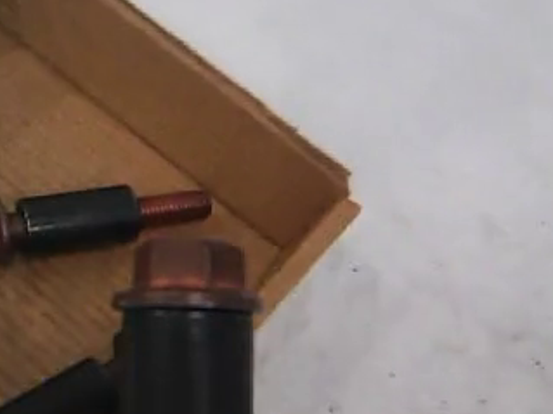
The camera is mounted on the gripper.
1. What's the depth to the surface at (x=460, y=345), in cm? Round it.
27
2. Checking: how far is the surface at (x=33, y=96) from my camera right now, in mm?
279
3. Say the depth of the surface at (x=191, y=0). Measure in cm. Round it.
33
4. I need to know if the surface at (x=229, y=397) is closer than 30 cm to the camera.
Yes
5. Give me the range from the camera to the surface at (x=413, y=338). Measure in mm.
270
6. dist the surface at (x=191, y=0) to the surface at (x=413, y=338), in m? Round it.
0.15
